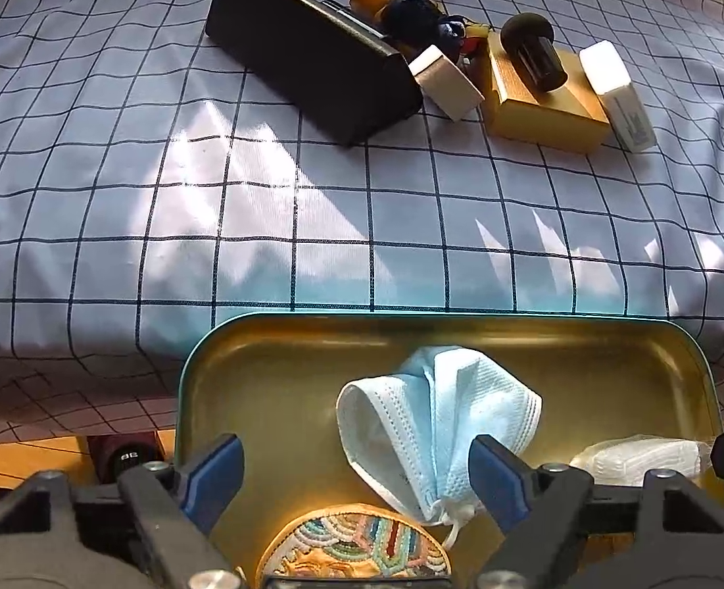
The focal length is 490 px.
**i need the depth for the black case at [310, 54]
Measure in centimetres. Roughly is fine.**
27 centimetres

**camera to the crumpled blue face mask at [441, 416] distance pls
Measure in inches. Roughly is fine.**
8 inches

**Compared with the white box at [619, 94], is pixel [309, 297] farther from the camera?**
No

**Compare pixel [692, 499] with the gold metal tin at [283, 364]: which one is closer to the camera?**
Pixel [692, 499]

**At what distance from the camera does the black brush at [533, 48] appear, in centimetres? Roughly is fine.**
28 centimetres

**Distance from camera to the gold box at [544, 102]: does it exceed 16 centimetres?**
Yes

